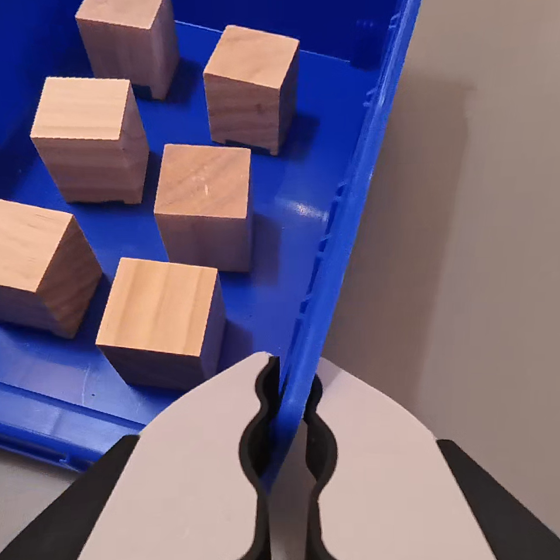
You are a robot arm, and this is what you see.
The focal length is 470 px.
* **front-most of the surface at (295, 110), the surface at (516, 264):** surface at (516, 264)
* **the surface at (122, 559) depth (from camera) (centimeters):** 6.3
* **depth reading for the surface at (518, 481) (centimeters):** 18.4
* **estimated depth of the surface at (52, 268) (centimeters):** 19.3
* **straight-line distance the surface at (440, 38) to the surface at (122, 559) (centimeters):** 37.0
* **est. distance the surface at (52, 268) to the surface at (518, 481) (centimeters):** 21.1
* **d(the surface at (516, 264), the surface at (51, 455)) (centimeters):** 23.3
